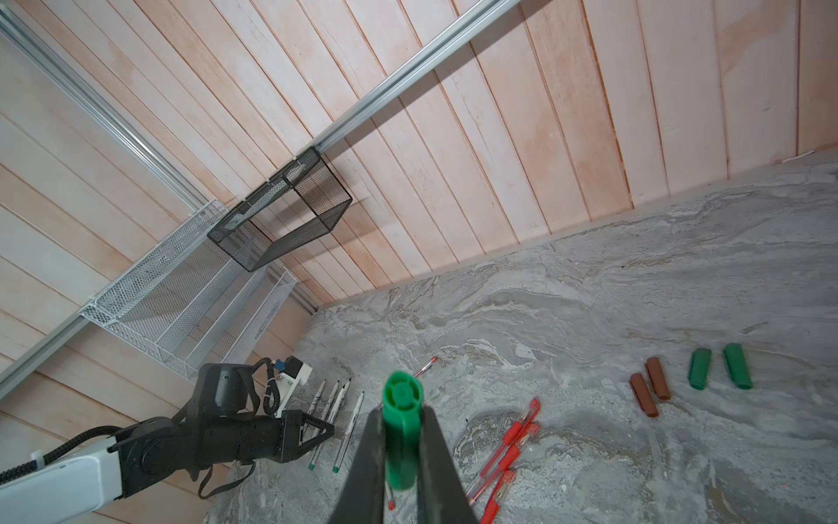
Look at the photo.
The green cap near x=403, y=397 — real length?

3.4cm, roughly.

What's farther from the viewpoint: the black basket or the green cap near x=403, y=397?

Looks like the black basket.

